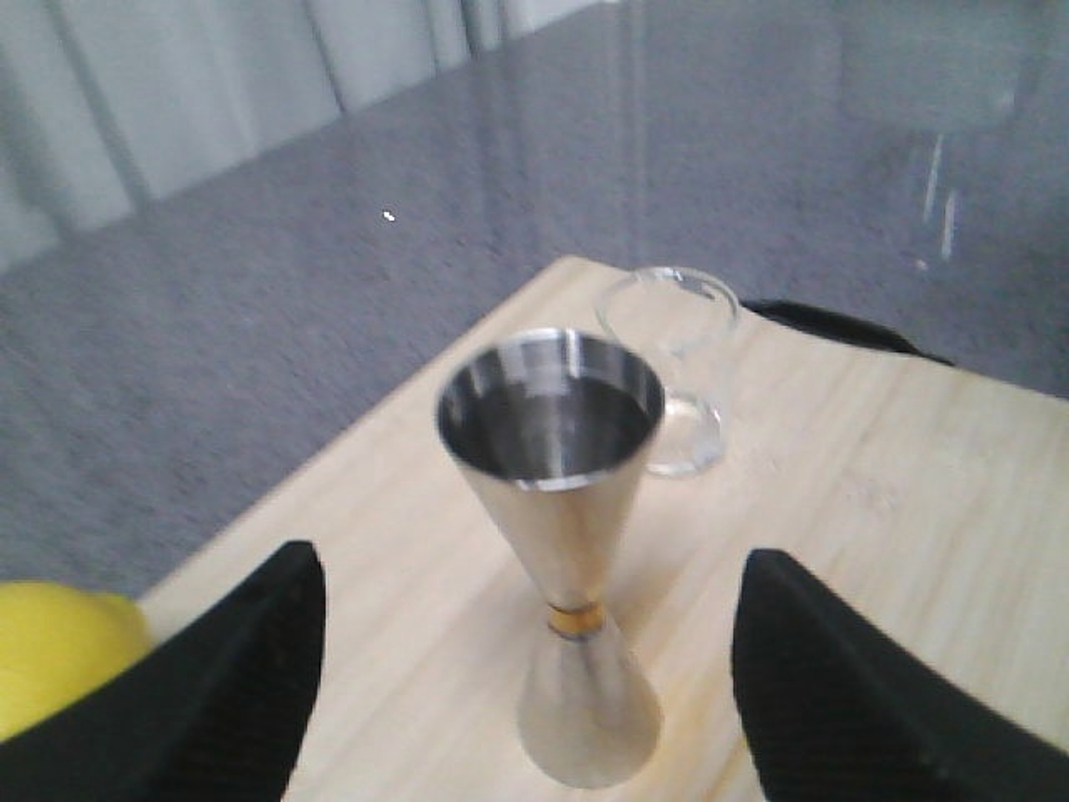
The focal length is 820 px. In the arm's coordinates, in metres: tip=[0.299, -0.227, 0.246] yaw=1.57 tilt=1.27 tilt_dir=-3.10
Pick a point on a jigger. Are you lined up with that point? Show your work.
Jigger: pixel (552, 416)
Going straight down, the gripper lands: below the picture
Gap right in the picture ≈ 0.002 m
Gap up in the picture ≈ 0.065 m
Picture right, in the arm's axes = (cos(yaw), sin(yaw)) = (cos(1.57), sin(1.57)) = (0.001, 1.000)
Picture up, in the arm's axes = (-sin(yaw), cos(yaw)) = (-1.000, 0.001)
Move = gap right × picture right + gap up × picture up = 0.002 × (0.001, 1.000) + 0.065 × (-1.000, 0.001) = (-0.065, 0.002) m
Target = tip + move = (0.299, -0.227) + (-0.065, 0.002) = (0.234, -0.225) m
Distance to move = √((-0.065)² + 0.002²) = 0.065 m
Lined up (within 0.02 m)? 0.065 ≥ 0.02, so no
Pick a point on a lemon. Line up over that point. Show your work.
Lemon: pixel (69, 639)
Going straight down, the gripper lands: below the picture
Gap right in the picture ≈ -0.124 m
Gap up in the picture ≈ 0.052 m
Picture right, in the arm's axes = (cos(yaw), sin(yaw)) = (cos(1.57), sin(1.57)) = (0.001, 1.000)
Picture up, in the arm's axes = (-sin(yaw), cos(yaw)) = (-1.000, 0.001)
Move = gap right × picture right + gap up × picture up = -0.124 × (0.001, 1.000) + 0.052 × (-1.000, 0.001) = (-0.052, -0.124) m
Target = tip + move = (0.299, -0.227) + (-0.052, -0.124) = (0.247, -0.351) m
Distance to move = √((-0.052)² + (-0.124)²) = 0.134 m
Lined up before the move (within 0.02 m)? 0.134 ≥ 0.02, so no
